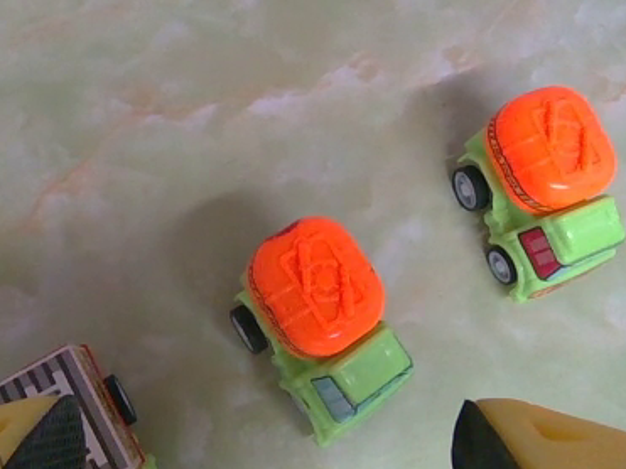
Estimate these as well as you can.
The spot at pixel (2,43) is how far from the camera? Report lengths in centimetres. Answer in JSON.
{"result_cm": 18.0}
Checking: how far is the spot at pixel (559,395) from my camera right now? Report lengths in centimetres. Answer in JSON.
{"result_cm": 18.7}
Compute the norm of the vector from the spot at pixel (373,311) to the striped-topped car at (105,425). Report lengths in centimetres. Answer in JSON.
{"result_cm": 6.1}
The striped-topped car at (105,425) — depth? Report lengths in centimetres. Answer in JSON.
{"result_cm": 13.1}
If you measured straight from the spot at pixel (427,464) to the spot at pixel (88,324) with a ruler, what would you get? Report lengths in centimetres. Answer in JSON.
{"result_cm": 9.4}
I want to know how far the spot at pixel (2,43) is from the spot at pixel (559,395). Report lengths in centimetres. Answer in JSON.
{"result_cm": 18.3}
